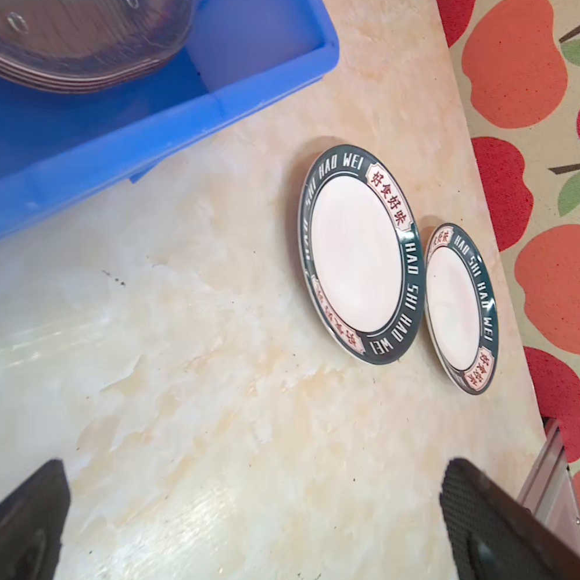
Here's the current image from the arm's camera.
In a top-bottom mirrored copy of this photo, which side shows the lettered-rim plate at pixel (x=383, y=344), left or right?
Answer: right
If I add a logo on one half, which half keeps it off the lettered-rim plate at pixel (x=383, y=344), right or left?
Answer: left
